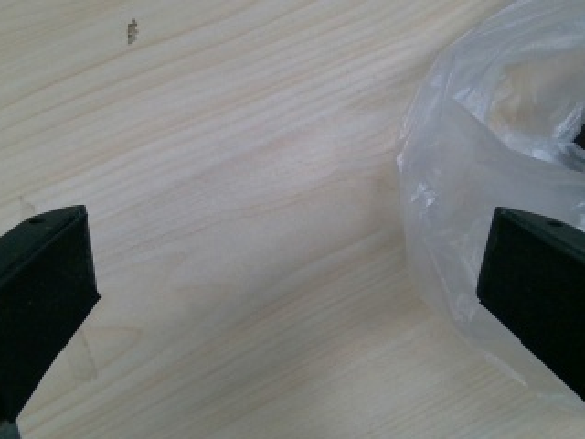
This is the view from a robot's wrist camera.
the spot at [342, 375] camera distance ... 0.162 meters
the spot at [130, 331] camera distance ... 0.162 meters
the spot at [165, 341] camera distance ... 0.162 meters
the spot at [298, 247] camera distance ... 0.175 meters
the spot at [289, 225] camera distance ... 0.178 meters
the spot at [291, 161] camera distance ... 0.186 meters
